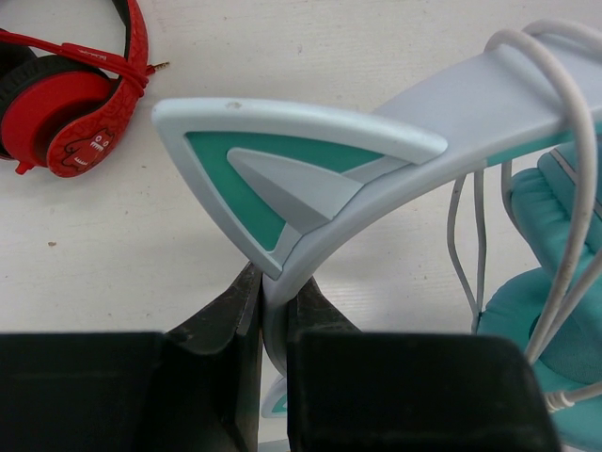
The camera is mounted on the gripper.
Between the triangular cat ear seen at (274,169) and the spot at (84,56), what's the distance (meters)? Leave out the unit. 0.254
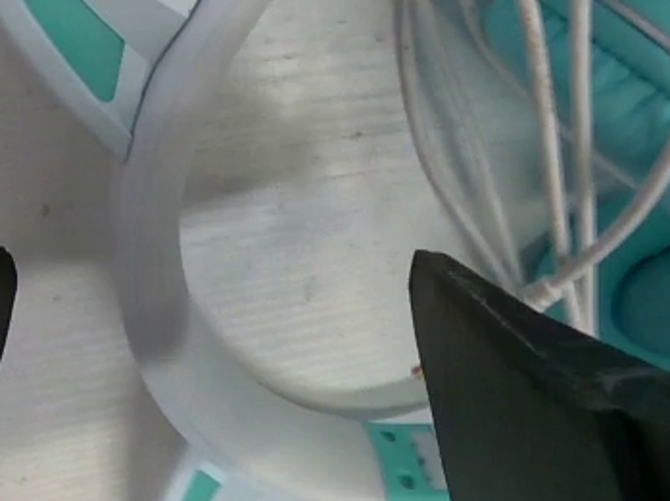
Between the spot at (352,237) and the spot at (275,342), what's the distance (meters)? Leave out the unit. 0.033
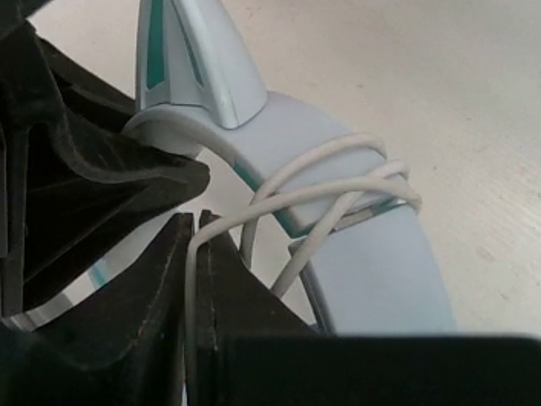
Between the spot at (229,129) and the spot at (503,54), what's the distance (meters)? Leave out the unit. 0.282
